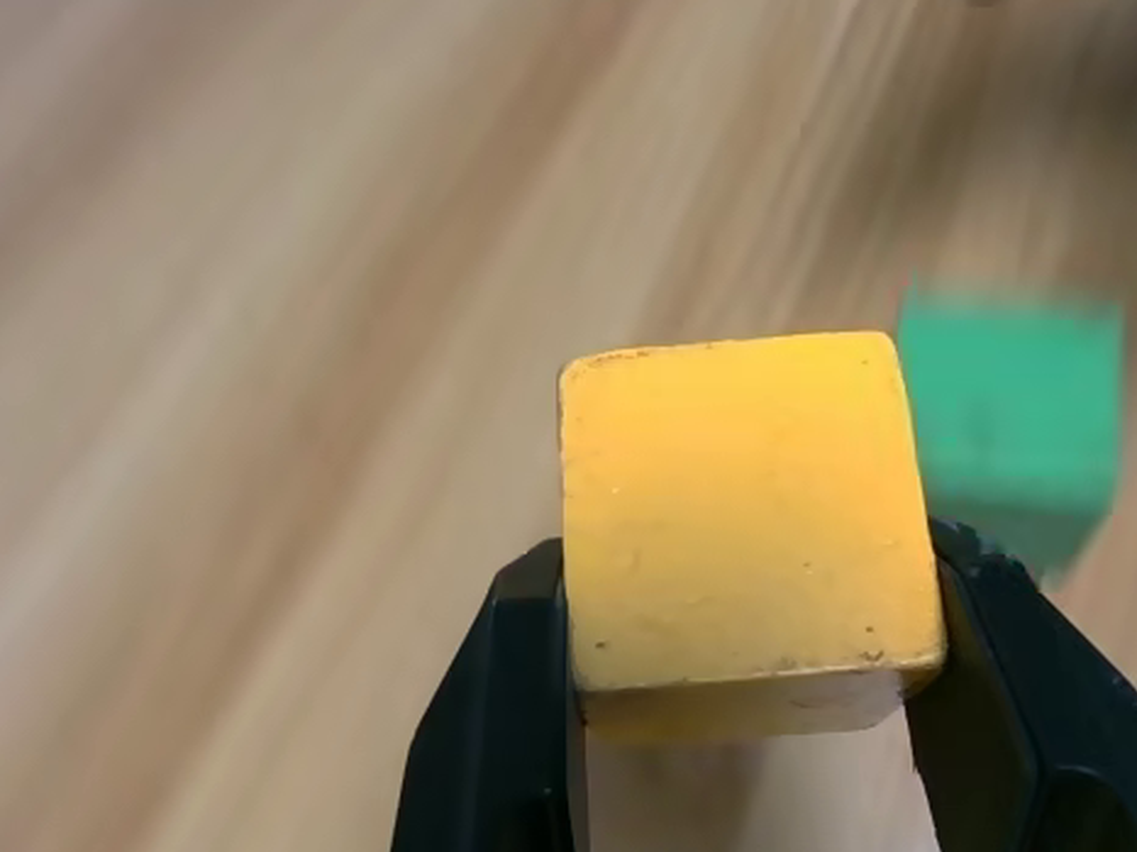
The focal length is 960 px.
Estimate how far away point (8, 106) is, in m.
0.364
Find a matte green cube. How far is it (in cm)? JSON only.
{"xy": [1013, 379], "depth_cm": 18.6}
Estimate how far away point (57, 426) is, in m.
0.298
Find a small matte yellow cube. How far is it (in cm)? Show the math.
Location: (747, 565)
Edge pixels: (564, 554), (927, 523)
Span in the image = √((927 - 564)² + (554 - 523)²) = 364 px
Physical span ≈ 4.1 cm
Distance = focal length × physical span / span in the image = 960 × 4.1 / 364 = 10.8 cm
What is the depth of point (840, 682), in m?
0.106
